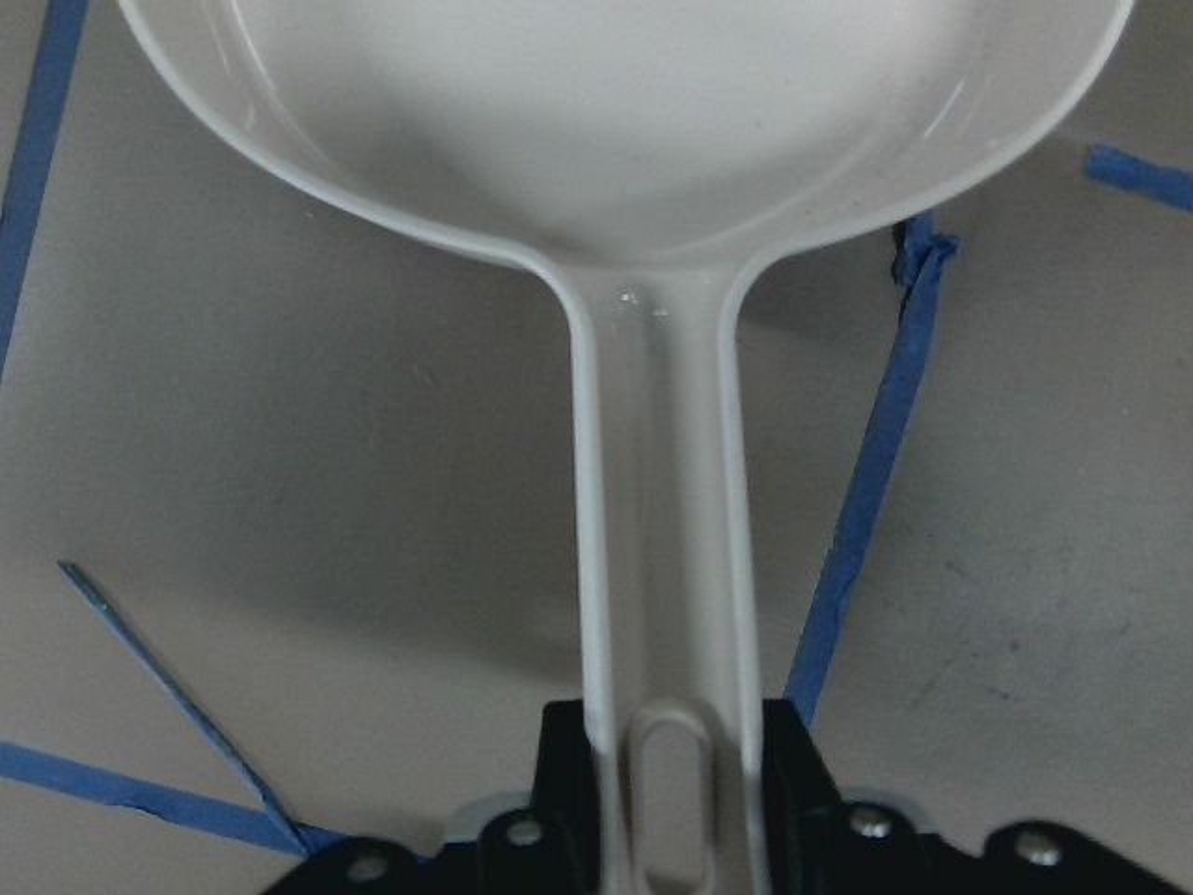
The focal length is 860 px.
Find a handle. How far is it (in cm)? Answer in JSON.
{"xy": [673, 698], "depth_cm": 14.7}
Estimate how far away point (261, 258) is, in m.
0.230
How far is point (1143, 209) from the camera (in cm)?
23.2
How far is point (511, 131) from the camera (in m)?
0.219
